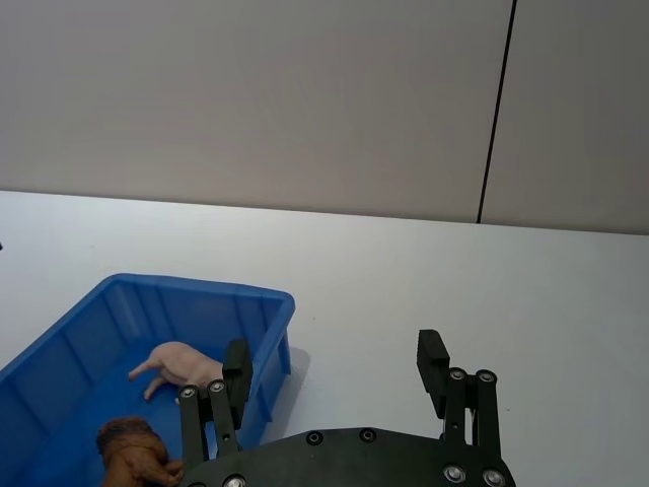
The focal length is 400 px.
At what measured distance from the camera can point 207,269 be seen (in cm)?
48.3

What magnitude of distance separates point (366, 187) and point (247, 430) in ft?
1.198

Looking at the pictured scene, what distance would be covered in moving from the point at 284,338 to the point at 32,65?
56.7 cm

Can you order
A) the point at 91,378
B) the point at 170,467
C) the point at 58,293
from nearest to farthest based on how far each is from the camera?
the point at 170,467
the point at 91,378
the point at 58,293

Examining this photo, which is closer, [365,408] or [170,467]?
[170,467]

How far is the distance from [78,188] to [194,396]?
0.672 meters

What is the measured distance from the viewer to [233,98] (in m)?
0.526

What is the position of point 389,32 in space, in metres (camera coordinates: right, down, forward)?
(0.074, -0.235, 0.442)

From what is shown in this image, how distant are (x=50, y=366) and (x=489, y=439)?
312 millimetres

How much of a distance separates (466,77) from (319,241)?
0.257 meters

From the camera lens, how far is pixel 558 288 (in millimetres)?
415

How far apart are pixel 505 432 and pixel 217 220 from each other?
1.451ft

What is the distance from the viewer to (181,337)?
1.231 feet

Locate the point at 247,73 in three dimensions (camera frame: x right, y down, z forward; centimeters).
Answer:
(-9.5, -21.6, 50.4)

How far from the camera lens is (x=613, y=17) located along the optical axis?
38.1 centimetres

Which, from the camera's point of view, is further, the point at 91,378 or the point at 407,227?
the point at 407,227

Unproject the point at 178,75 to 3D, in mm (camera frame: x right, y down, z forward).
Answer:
(-191, -223, 526)

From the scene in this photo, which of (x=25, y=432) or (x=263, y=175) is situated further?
(x=263, y=175)

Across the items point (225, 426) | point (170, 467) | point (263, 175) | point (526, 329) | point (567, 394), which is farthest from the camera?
point (263, 175)

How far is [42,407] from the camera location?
29.4 centimetres

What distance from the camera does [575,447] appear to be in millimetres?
279

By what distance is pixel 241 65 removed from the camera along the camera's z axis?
0.500 metres

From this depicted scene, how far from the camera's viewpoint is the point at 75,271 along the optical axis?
1.625 feet
